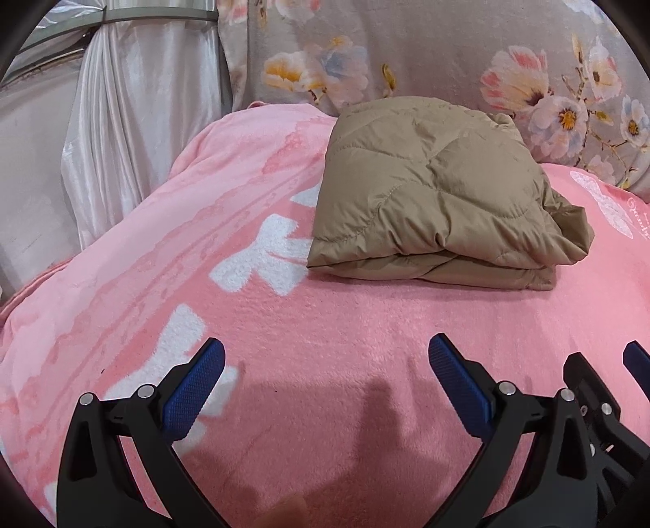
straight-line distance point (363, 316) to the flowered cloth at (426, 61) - 56 cm
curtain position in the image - (134, 122)
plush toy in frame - no
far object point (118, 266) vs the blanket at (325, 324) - point (118, 266)
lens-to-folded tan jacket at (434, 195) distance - 15 cm
